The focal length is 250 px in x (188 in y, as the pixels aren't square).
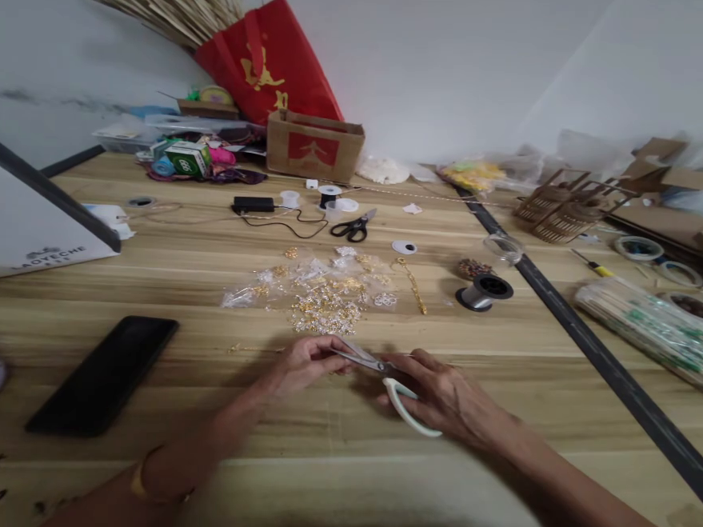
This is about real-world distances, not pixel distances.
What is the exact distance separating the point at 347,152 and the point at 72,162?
73.9cm

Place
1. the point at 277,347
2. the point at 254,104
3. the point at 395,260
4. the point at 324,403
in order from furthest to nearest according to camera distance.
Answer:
1. the point at 254,104
2. the point at 395,260
3. the point at 277,347
4. the point at 324,403

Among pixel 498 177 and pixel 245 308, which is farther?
pixel 498 177

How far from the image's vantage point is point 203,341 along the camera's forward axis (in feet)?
1.127

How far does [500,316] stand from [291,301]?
0.376m

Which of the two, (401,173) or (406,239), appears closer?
(406,239)

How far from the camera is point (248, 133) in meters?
0.741

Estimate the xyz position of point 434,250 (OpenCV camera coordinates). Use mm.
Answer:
(192, -41, 588)

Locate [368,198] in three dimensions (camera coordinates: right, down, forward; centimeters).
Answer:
(4.9, -25.3, 72.3)

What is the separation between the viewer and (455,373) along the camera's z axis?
28.9cm

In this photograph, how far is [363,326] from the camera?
40.1 cm

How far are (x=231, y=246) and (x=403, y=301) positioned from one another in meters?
0.368

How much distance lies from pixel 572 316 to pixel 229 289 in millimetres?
636

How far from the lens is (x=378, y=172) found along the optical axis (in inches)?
32.60

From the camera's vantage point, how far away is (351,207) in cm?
66.0

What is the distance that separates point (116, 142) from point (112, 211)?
42.1 centimetres

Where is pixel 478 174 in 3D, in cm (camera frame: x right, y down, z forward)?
(43.1, -40.0, 85.2)

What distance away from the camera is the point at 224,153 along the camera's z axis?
71.4cm

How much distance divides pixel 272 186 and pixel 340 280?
454 millimetres

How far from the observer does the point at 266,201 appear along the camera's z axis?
57.6 cm

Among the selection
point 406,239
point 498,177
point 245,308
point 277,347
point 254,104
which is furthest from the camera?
point 498,177

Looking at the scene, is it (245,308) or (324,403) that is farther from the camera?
(245,308)

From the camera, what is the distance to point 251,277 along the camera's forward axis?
0.442 meters
